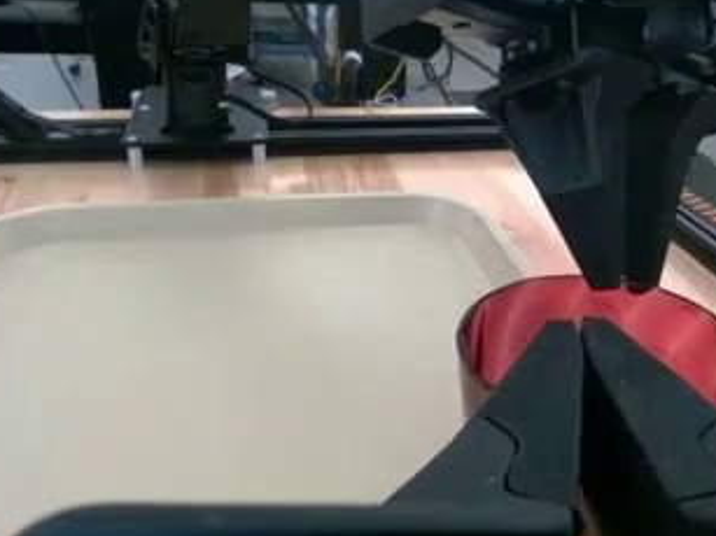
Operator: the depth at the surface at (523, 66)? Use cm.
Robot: Looks like 25.2 centimetres.
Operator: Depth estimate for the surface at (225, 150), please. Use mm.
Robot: Approximately 717 millimetres.
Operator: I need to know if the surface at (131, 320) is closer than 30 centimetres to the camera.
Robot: Nope.
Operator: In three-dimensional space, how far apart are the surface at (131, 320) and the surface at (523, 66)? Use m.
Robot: 0.294 metres
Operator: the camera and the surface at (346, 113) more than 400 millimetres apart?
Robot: Yep.
